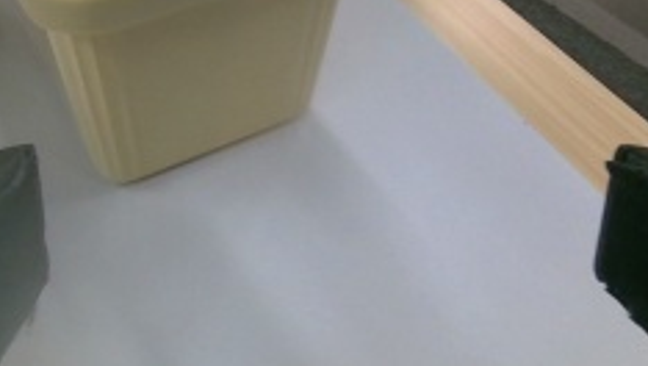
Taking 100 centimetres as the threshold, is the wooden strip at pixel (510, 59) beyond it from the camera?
no
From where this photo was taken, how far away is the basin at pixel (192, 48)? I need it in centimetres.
26.0
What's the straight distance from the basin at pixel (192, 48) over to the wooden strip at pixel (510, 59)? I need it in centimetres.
29.2
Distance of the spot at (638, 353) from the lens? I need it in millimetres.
321
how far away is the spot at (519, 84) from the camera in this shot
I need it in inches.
17.9
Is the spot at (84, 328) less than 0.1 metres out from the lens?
no
